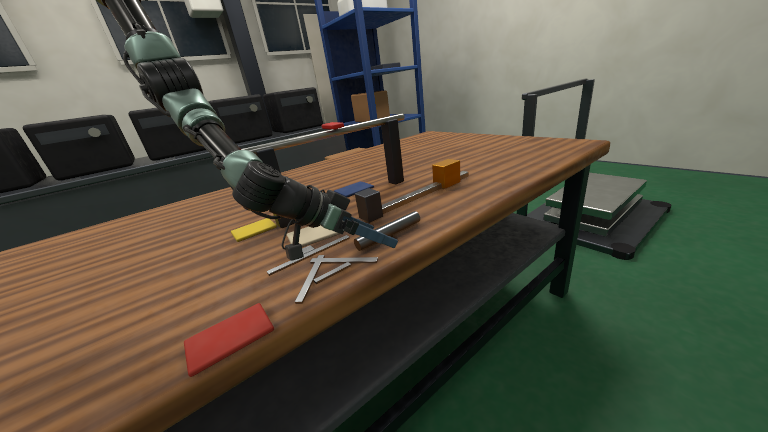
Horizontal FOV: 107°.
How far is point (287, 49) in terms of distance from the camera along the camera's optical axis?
14.939ft

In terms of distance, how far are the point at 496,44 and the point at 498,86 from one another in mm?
517

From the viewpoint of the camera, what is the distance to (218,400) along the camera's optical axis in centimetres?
79.1

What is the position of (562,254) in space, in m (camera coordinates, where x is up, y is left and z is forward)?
(-0.189, -0.876, 1.400)

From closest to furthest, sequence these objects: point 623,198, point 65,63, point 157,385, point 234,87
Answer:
point 157,385 < point 623,198 < point 65,63 < point 234,87

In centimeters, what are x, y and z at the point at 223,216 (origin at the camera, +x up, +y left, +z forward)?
(-0.2, 53.8, 95.6)

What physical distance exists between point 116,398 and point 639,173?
3.85 meters

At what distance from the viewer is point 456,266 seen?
1.20 metres

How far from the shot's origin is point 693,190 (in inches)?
93.24

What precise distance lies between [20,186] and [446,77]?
191.72 inches

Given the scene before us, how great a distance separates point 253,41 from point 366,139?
7.318 ft

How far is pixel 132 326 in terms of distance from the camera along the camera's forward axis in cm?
50.8

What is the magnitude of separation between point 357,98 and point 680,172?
3539 millimetres

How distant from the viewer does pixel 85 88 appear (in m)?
3.40

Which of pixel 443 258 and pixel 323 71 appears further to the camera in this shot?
pixel 323 71

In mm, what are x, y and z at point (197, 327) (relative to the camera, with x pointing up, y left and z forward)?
(-189, 316, 484)

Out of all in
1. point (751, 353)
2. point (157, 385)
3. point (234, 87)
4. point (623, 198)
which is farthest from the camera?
point (234, 87)

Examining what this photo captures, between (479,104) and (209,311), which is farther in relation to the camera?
(479,104)

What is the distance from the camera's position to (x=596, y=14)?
290.3 centimetres

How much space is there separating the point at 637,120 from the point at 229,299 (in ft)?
12.93

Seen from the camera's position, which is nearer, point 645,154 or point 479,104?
point 645,154

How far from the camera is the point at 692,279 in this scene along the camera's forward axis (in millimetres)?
1493

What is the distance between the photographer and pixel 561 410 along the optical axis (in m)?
1.02
